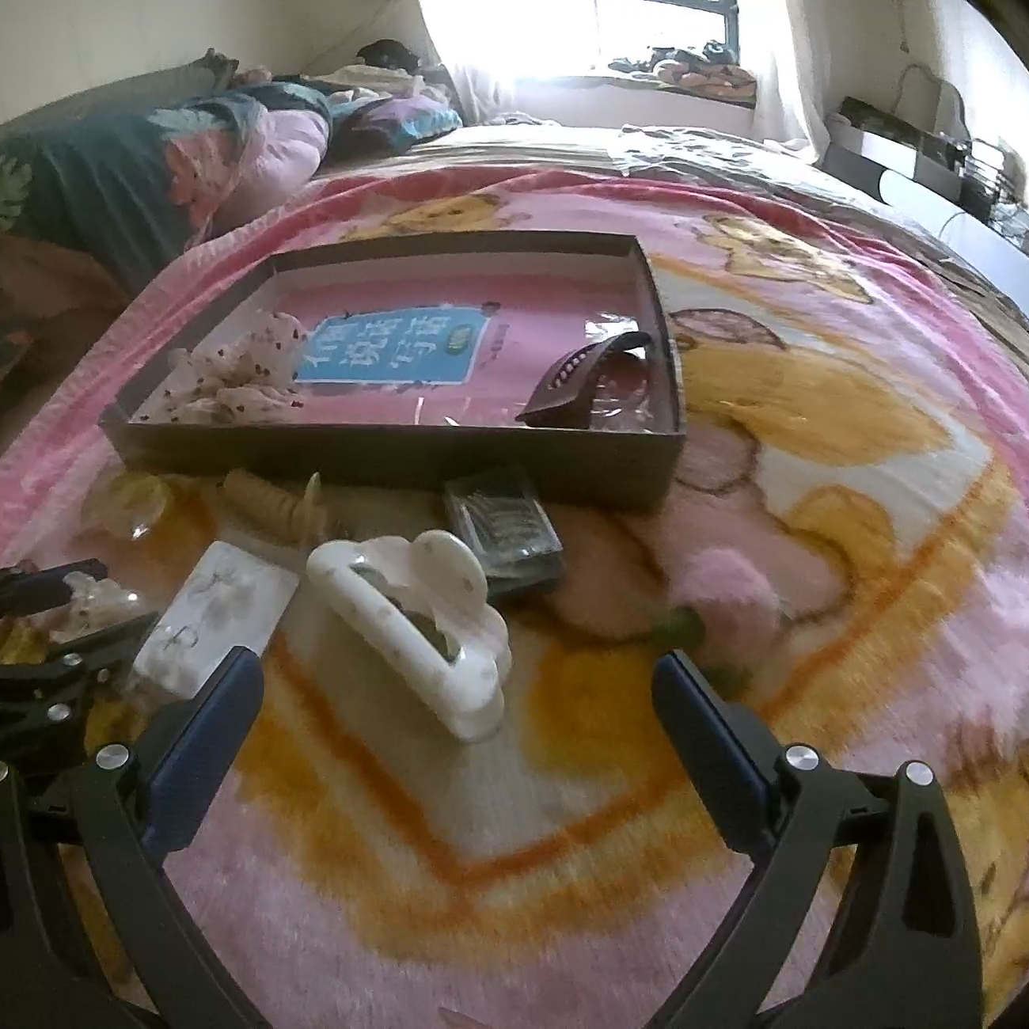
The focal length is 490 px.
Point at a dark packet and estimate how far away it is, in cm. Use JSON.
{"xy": [503, 523], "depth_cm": 15.8}
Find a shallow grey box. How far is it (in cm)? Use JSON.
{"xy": [382, 456], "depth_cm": 18.5}
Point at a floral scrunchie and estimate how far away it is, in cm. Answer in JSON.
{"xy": [240, 373], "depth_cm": 24.8}
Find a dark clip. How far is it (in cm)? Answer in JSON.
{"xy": [582, 377], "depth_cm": 19.4}
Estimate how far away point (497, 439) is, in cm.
16.6
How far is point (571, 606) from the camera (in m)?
0.159
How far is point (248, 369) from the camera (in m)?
0.248
